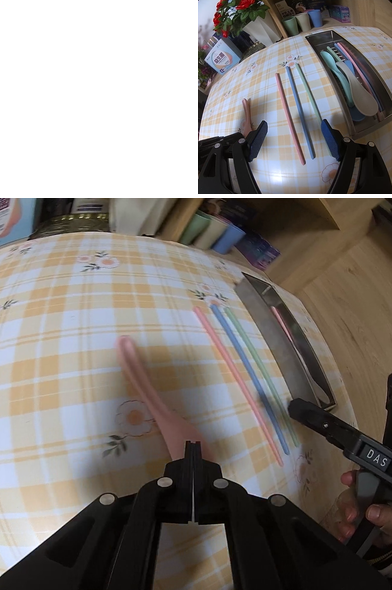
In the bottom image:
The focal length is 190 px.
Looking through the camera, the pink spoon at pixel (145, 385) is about 0.15 m away.
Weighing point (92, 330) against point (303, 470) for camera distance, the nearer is point (92, 330).
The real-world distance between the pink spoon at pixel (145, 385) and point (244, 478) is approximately 0.13 m.
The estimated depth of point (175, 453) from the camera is 0.14 m.
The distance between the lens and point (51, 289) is 0.14 m.
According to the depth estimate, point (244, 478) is 0.16 m from the camera.
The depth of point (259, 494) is 0.17 m.
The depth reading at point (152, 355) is 0.17 m.
